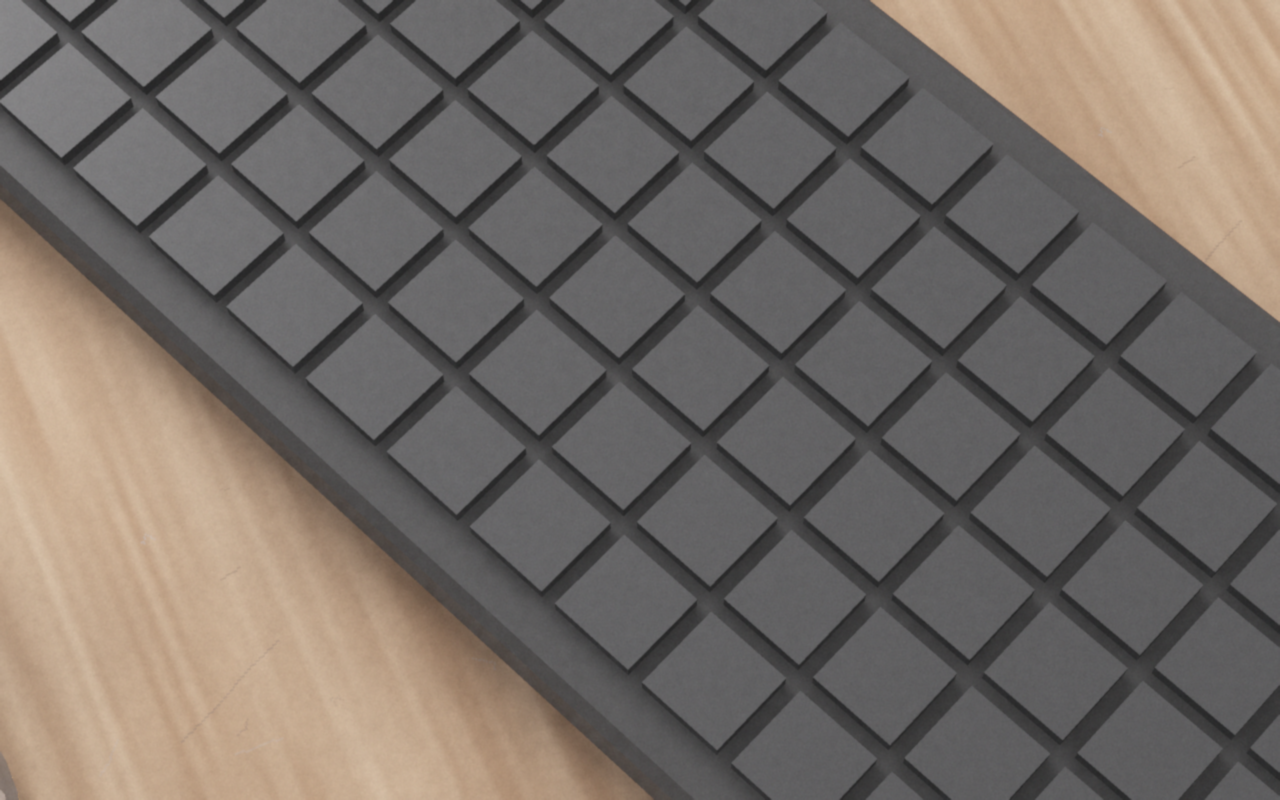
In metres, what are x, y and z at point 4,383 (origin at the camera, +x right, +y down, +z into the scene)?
(-0.109, -0.003, 0.460)

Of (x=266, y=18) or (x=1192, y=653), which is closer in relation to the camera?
(x=1192, y=653)

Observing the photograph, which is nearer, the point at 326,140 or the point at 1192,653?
the point at 1192,653

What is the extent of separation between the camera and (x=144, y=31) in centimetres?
46.8

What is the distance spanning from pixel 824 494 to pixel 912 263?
0.043 metres

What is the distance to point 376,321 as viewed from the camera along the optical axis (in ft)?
1.463

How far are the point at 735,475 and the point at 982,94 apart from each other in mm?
84

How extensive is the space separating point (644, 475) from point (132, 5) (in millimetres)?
126

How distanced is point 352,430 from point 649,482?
0.050 m

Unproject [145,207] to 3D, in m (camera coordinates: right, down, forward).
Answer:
(-0.084, -0.033, 0.454)

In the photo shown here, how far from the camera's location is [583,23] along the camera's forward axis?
469 mm

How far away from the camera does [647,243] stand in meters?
0.453

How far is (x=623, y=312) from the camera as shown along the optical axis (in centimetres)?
44.7

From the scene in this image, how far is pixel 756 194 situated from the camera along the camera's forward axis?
0.455 metres

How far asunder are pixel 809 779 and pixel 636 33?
136 millimetres

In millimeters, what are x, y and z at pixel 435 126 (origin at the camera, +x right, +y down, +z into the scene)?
(-35, -47, 461)

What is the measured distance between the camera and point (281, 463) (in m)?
0.454

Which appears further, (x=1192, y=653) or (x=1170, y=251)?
(x=1170, y=251)

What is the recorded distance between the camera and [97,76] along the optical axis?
0.465 metres

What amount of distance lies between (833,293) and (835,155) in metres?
0.028

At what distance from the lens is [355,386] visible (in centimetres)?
44.1
